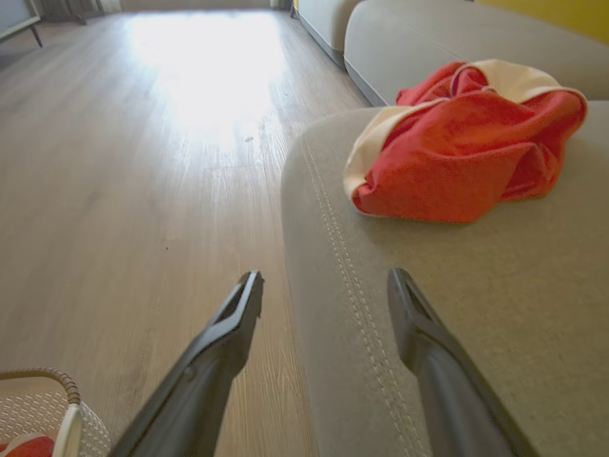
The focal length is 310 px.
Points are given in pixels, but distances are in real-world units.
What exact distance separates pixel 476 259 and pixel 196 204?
75.4cm

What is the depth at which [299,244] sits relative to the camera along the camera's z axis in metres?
0.327

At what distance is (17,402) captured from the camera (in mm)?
359

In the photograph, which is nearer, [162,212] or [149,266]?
[149,266]

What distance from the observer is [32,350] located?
0.557 m

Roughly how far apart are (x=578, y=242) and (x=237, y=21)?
2.997 metres

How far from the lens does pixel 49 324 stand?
0.594 metres

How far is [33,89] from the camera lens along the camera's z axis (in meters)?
1.485

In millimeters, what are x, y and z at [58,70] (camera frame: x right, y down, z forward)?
(-1306, -836, 1678)

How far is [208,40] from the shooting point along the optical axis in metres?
2.099

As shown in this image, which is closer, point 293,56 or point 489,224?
point 489,224

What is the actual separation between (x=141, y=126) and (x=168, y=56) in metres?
0.938

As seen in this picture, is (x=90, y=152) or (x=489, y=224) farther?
(x=90, y=152)

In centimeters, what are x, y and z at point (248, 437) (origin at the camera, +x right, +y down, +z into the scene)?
(-8.1, 30.1, 45.3)

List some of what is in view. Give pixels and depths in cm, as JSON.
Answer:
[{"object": "garment", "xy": [462, 146], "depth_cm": 23.1}]

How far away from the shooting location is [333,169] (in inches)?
12.99

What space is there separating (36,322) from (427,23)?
1214mm

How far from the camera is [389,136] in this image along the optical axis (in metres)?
0.250
